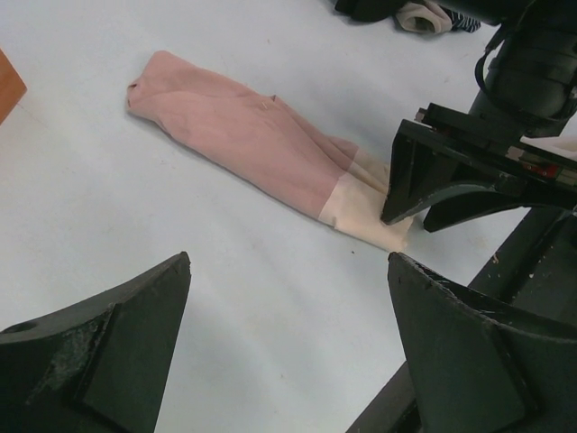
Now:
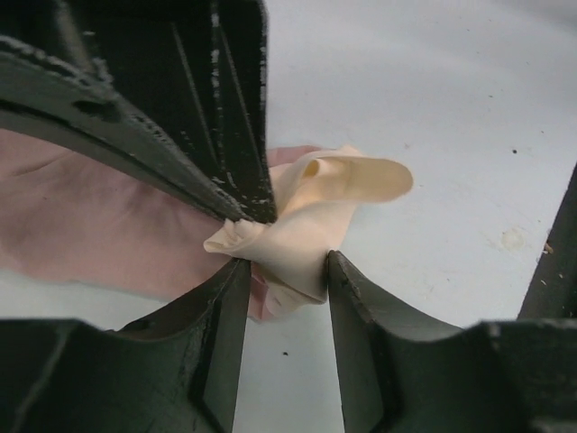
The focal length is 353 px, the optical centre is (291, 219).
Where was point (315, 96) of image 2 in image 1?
hidden
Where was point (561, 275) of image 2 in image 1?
[499, 275]
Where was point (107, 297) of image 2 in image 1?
[264, 190]
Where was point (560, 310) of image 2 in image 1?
[493, 291]
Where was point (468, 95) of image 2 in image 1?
hidden
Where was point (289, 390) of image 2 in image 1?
[350, 270]
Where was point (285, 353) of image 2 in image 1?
[352, 252]
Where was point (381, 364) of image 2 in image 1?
on the gripper
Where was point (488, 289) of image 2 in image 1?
[462, 261]
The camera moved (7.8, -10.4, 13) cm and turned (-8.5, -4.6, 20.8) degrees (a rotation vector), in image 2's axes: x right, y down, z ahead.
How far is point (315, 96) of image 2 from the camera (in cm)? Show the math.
Same point in image 1: hidden, so can't triangulate
Estimated depth ≈ 20.8 cm
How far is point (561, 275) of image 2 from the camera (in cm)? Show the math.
Same point in image 1: (499, 275)
Lens distortion: small
Corrected for the turn = (499, 275) rotated by (8.5, 4.6, -20.8) degrees = (537, 138)
Parallax in y = 138 − 275 = -137 px
Pixels from centre = 138 − 219 = -81 px
Depth = (focal length × move down − pixels from centre × move ahead) / parallax = (353 × (-10.4) − (-81) × 13) / (-137) = (-3671.2 − (-1053)) / (-137) = -2618.2 / (-137) = 19.1 cm
